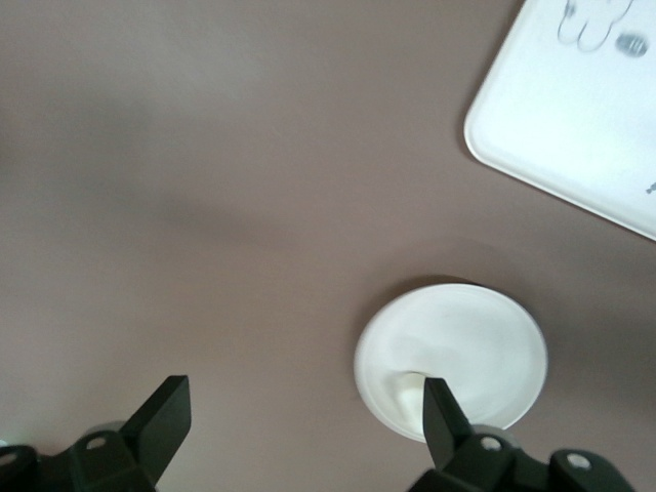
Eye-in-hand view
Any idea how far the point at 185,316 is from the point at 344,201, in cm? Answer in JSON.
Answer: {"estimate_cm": 23.6}
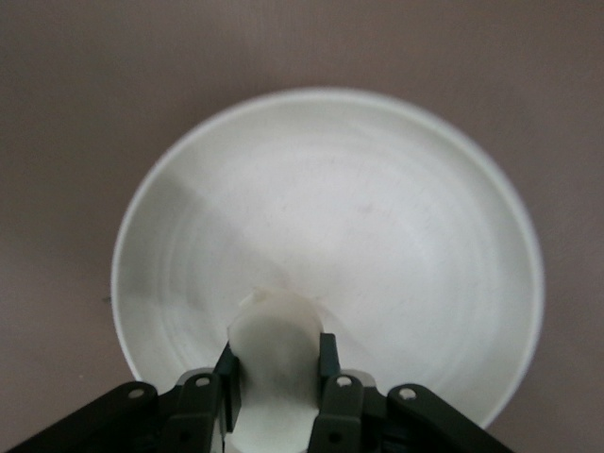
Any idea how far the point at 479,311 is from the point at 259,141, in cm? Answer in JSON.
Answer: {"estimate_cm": 13.8}
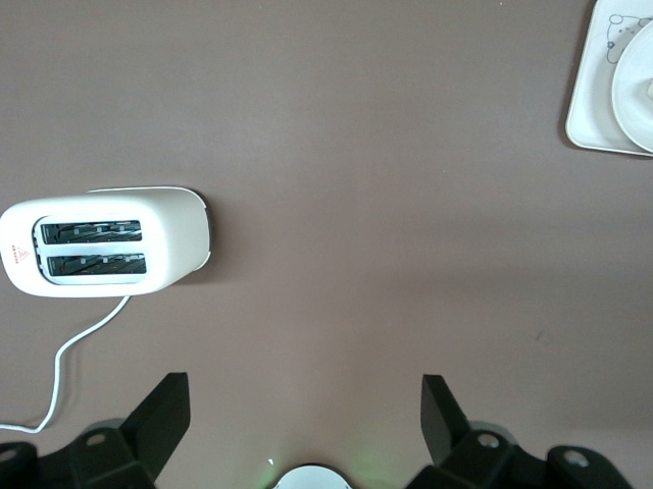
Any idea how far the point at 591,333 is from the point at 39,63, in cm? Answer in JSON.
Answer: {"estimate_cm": 97.5}
